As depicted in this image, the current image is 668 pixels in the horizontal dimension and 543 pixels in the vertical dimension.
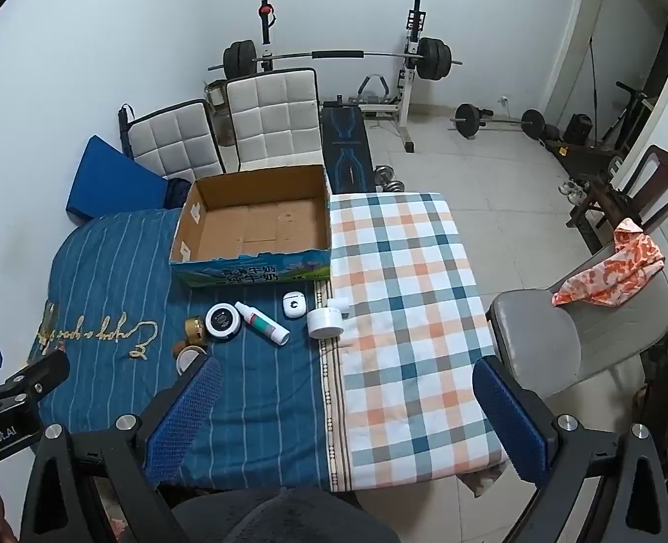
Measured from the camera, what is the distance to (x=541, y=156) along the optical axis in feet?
6.939

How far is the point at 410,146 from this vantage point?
6.518ft

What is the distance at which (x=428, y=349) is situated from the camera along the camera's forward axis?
56.2 centimetres

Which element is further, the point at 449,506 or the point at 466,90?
the point at 466,90

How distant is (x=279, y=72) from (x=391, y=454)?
1344mm

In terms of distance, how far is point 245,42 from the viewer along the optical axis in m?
1.453

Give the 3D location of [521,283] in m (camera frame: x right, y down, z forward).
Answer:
(1.048, 0.068, 1.465)

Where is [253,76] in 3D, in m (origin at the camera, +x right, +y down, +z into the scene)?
(-0.345, -0.813, 1.044)

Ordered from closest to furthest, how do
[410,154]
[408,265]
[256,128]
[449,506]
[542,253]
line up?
[408,265], [449,506], [256,128], [542,253], [410,154]

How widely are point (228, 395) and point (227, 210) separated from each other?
46.5cm

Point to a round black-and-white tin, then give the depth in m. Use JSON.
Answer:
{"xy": [222, 321], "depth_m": 0.580}

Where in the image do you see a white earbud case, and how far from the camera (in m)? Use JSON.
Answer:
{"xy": [294, 303], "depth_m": 0.606}

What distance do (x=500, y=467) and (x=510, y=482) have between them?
0.811 metres

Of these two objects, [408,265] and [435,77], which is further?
[435,77]

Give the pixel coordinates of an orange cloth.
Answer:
(608, 266)

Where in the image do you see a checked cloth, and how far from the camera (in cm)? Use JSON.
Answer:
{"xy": [398, 310], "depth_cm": 60.7}

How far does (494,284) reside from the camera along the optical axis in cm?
145.9

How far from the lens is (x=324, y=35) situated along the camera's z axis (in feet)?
5.549

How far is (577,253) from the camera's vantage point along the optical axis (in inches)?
61.81

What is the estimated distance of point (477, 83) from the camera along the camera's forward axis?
2.018 m

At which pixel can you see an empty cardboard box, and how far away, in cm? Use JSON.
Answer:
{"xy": [255, 224], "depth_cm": 72.5}

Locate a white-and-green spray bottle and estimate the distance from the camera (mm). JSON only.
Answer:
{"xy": [262, 322], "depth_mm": 572}

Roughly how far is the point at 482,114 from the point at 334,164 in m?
1.625
